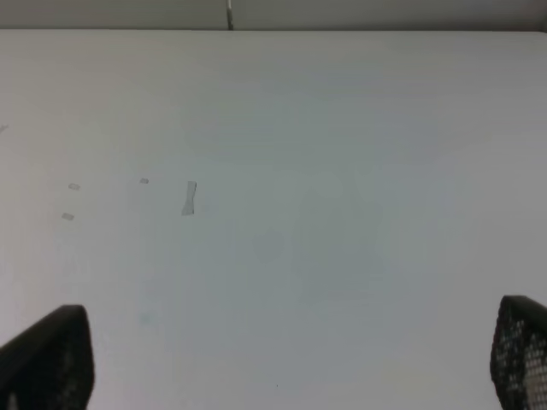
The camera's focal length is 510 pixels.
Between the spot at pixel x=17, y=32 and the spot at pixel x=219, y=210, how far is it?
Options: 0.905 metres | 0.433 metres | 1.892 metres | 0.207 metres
0.433 metres
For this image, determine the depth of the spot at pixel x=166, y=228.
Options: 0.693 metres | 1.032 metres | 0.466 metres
0.466 metres
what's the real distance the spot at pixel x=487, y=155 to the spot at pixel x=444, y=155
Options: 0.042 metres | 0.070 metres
0.042 metres
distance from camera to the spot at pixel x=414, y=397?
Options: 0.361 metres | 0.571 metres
0.361 metres
